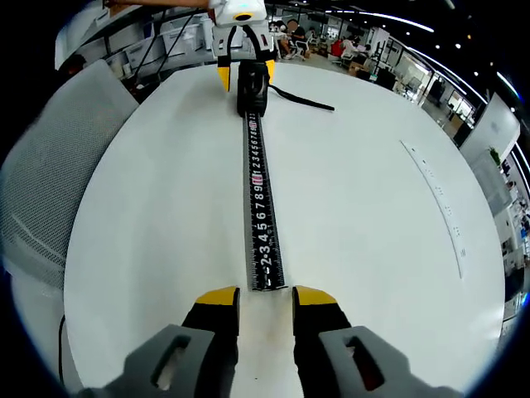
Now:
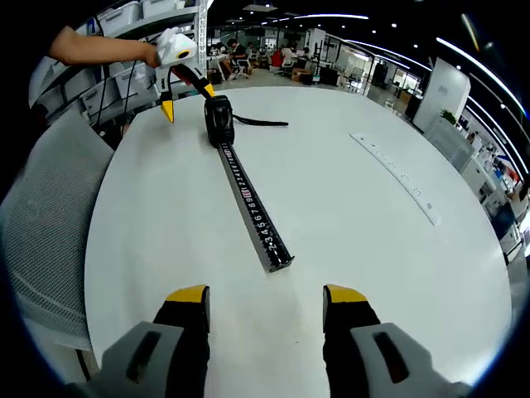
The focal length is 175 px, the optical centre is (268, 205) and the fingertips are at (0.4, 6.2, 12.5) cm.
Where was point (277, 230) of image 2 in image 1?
[278, 238]
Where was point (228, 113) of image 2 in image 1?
[262, 80]
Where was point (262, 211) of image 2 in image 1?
[268, 208]
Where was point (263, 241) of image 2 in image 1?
[256, 250]
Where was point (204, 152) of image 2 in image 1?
[228, 121]
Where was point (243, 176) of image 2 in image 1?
[262, 156]
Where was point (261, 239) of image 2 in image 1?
[254, 246]
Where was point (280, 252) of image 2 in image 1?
[273, 271]
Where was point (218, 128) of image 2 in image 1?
[248, 94]
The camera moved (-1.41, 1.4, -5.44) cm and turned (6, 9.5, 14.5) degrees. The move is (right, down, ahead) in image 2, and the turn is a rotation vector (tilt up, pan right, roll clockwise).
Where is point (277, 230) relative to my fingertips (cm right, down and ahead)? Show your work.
Match in image 1: (278, 238)
Lens distortion: small
Corrected for the turn = (278, 238) rotated by (-6, -9.5, -14.5) degrees = (260, 257)
Parallax in y = 257 - 230 = 27 px
Pixels from centre = 257 - 205 = 52 px
Depth = (focal length * move down - pixels from centre * move ahead) / parallax = (175 * 1.4 - 52 * (-5.44)) / 27 = (245 - (-282.88)) / 27 = 527.88 / 27 = 19.6 cm
Right of the camera = (x - centre x) * depth / focal length = (277 - 268) * 19.6 / 175 = 1.0 cm
Down from the camera = (y - centre y) * depth / focal length = (230 - 205) * 19.6 / 175 = 2.8 cm
From the fingertips = (right, down, depth) - fingertips = (1.0, 2.8, 19.6) - (0.4, 6.2, 12.5) = (0.6, -3.4, 7.1) cm
If I closed now, would that point be between the fingertips? no
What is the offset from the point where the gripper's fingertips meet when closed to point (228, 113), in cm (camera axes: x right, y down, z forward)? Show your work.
Match in image 1: (262, 80)
Lens distortion: significant, but it mostly cancels in the depth
Corrected for the turn = (262, 80) rotated by (-6, -9.5, -14.5) degrees = (206, 111)
Parallax in x = 206 - 228 = -22 px
Pixels from centre = 206 - 268 = -62 px
Depth = (focal length * move right - pixels from centre * move ahead) / parallax = (175 * (-1.41) - (-62) * (-5.44)) / (-22) = (-246.75 - 337.28) / (-22) = -584.03 / (-22) = 26.5 cm
Right of the camera ~ -6.8 cm
Down from the camera ~ -15.7 cm
From the fingertips = (right, down, depth) - fingertips = (-6.8, -15.7, 26.5) - (0.4, 6.2, 12.5) = (-7.2, -21.9, 14.0) cm
If I closed now, would that point be between the fingertips? no
